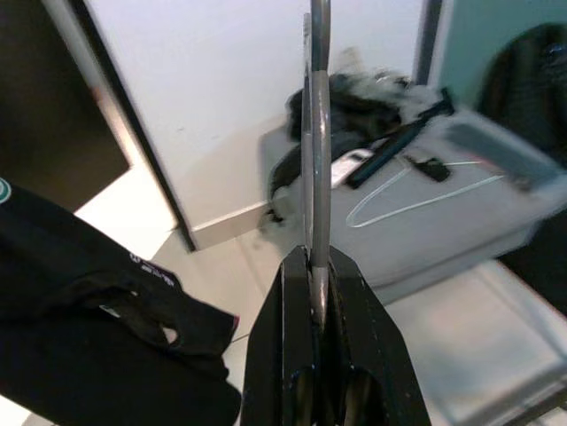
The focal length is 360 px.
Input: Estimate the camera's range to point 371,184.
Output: 77.5cm.
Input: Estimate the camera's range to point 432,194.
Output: 73.2cm.
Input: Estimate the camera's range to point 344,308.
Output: 7.5cm.
